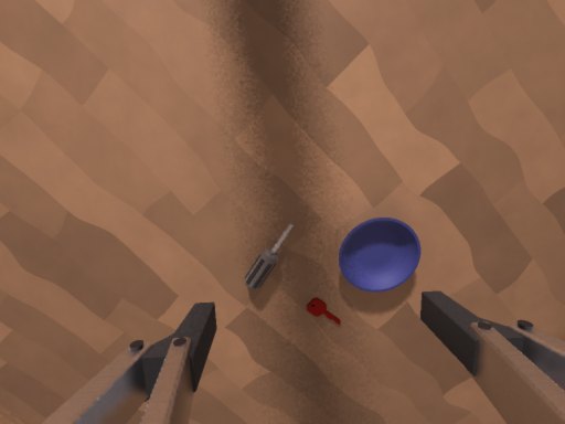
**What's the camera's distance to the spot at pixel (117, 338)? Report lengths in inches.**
14.1 inches

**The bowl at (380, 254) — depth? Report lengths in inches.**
12.7 inches

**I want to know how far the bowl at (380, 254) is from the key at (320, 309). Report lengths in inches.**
3.8 inches

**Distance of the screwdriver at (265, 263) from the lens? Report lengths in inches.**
12.1 inches

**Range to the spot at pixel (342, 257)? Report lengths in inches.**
12.2 inches

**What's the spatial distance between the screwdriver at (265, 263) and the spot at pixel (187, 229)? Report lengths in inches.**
3.7 inches

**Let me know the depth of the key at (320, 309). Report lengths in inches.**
13.5 inches

